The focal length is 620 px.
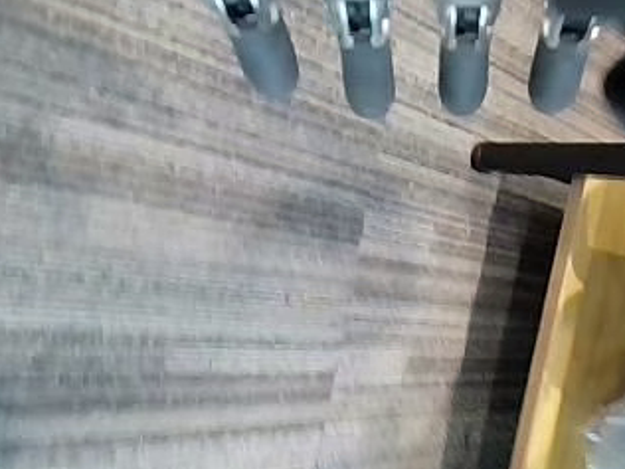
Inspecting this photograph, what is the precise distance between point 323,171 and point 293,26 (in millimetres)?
97

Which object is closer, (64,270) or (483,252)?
(64,270)

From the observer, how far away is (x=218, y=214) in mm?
423

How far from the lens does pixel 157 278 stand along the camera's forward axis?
40.4cm

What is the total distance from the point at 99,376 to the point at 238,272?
104 millimetres

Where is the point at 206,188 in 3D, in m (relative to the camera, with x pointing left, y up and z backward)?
(0.064, 0.028, -0.417)

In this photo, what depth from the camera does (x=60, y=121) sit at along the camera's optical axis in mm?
369

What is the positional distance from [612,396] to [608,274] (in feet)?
0.397

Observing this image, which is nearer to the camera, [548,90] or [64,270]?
[548,90]

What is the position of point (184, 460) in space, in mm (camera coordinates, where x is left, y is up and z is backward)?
(83, -151, -424)

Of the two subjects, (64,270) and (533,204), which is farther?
(533,204)

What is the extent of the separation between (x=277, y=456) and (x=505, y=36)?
1.365 feet

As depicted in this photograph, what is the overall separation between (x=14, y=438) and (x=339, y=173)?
263 mm

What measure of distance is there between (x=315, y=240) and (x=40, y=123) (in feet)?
0.600

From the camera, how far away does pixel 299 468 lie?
1.556ft

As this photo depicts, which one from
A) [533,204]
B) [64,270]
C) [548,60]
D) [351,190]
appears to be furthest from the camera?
[533,204]

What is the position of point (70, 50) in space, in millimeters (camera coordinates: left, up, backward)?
(123, 95, -370)

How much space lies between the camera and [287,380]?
18.18 inches

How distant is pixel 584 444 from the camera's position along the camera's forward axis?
509 millimetres

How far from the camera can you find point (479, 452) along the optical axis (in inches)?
23.33

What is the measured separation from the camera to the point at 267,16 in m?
0.130

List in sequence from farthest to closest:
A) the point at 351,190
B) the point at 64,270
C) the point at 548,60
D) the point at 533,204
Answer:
1. the point at 533,204
2. the point at 351,190
3. the point at 64,270
4. the point at 548,60

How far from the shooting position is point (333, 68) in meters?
0.464
